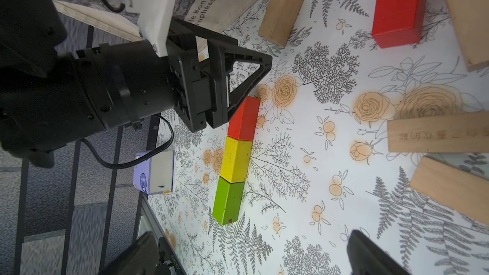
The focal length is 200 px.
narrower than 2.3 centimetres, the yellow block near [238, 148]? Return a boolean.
false
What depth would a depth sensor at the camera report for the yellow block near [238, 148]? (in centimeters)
28.2 centimetres
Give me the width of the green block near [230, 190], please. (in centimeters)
4.0 centimetres
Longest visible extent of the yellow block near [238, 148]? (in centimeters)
5.9 centimetres
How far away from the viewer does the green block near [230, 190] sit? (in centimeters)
28.9 centimetres
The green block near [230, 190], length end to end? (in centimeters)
6.0 centimetres
